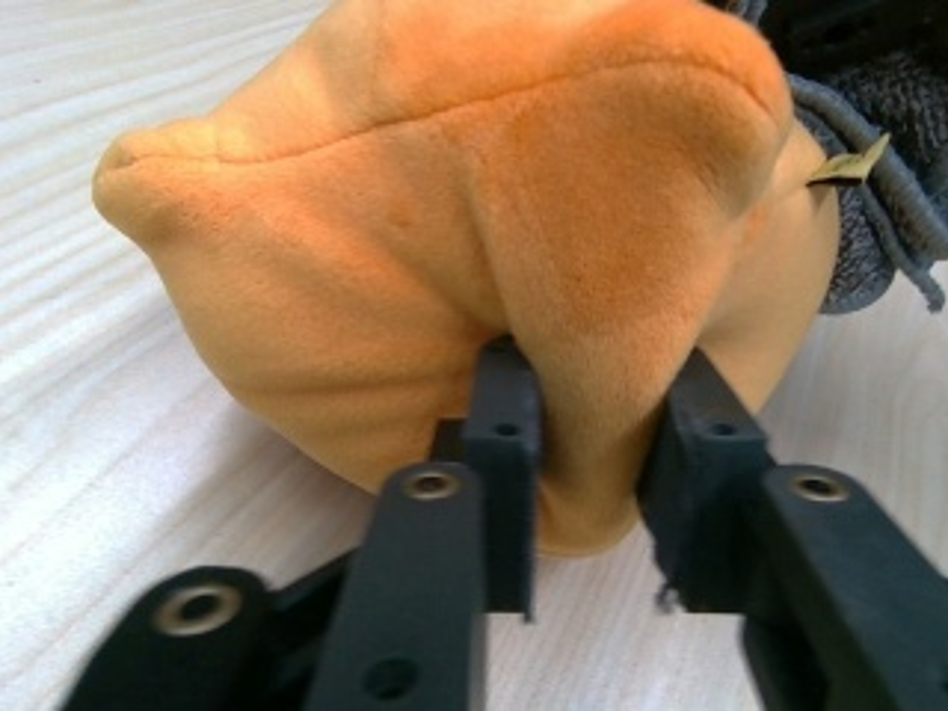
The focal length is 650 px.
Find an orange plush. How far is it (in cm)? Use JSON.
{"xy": [496, 223], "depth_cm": 8.1}
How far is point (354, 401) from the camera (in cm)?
10.2
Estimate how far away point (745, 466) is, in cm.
7.4
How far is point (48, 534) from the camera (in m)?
0.126
